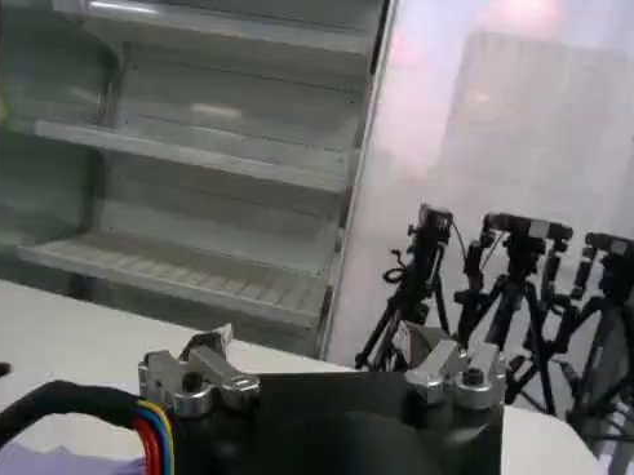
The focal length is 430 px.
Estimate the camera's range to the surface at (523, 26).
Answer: 70.6 inches
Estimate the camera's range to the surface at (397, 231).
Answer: 66.7 inches
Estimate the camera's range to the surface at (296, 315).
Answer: 57.8 inches
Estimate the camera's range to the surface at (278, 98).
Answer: 64.5 inches
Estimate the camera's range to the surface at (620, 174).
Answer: 72.2 inches
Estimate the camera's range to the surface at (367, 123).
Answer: 65.1 inches
